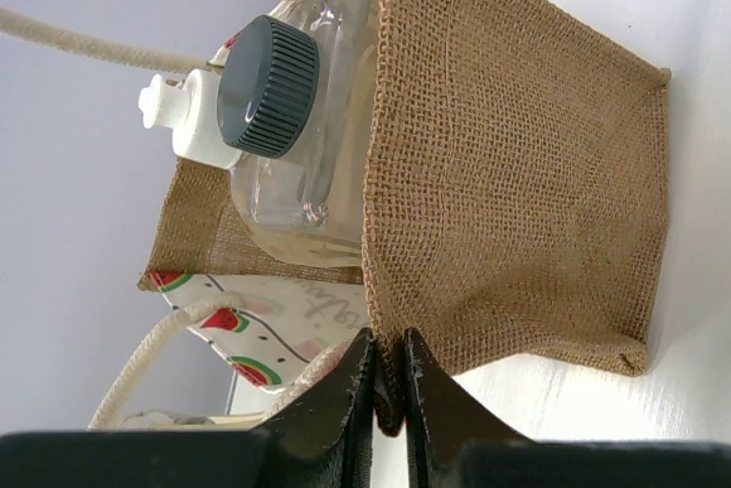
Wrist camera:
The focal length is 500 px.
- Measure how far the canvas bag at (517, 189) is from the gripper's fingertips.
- Roughly 2.4 in.
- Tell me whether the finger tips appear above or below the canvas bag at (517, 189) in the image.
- Below.
